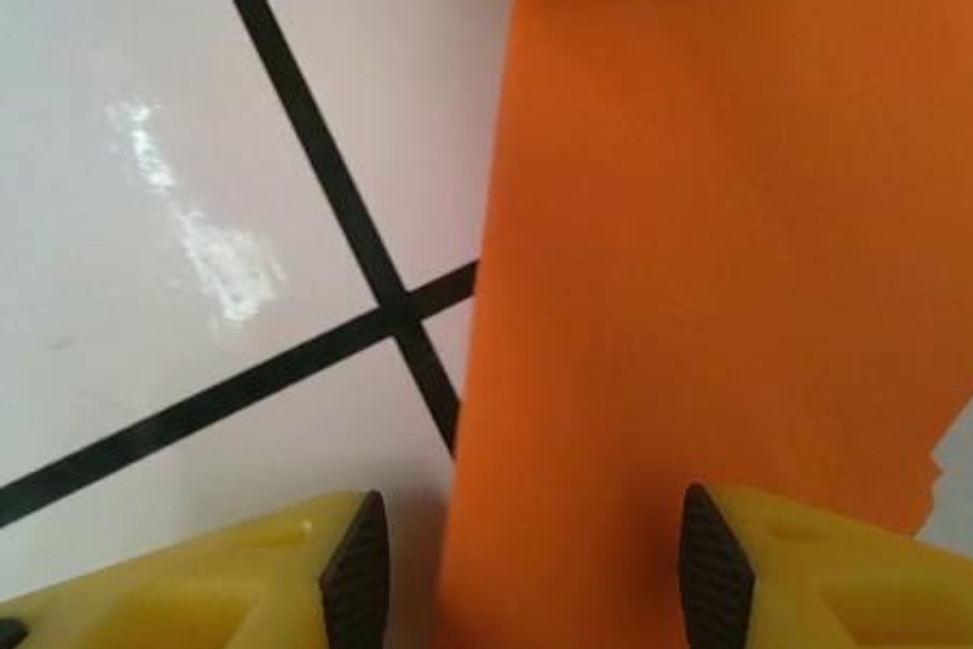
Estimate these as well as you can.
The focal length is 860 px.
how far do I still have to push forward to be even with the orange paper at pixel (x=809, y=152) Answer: 4.1 centimeters
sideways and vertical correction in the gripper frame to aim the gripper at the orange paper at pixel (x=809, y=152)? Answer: 3.8 centimeters right and 2.9 centimeters up
